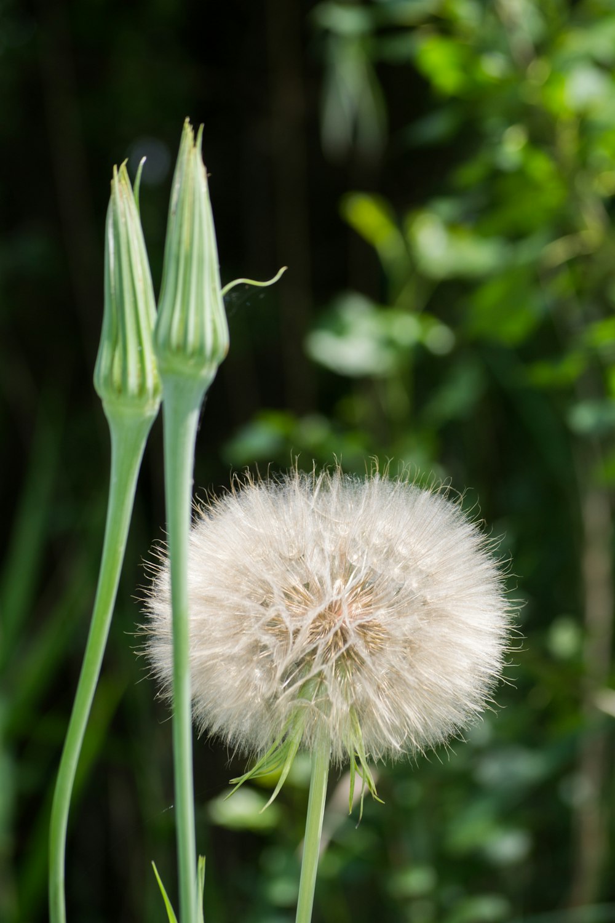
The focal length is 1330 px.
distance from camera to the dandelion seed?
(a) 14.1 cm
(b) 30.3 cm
b
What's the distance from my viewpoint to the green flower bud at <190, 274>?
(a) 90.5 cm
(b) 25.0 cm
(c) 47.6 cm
b
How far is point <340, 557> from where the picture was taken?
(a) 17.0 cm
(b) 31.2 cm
b
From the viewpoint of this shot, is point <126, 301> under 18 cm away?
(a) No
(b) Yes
a
